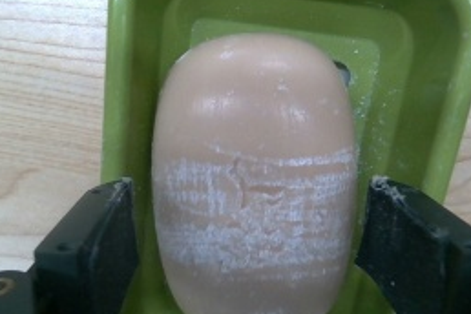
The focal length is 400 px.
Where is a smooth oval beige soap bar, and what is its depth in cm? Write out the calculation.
Position in the image: (256, 161)
Endpoints: (154, 188), (355, 188)
Apparent span = 355 - 154 = 201 px
Real span: about 4.2 cm
Distance from the camera = focal length * real span / apparent span = 400 * 4.2 / 201 = 8.4 cm
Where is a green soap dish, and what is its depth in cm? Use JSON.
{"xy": [398, 26], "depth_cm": 11.2}
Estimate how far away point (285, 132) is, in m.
0.076
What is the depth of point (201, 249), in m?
0.084
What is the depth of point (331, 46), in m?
0.120
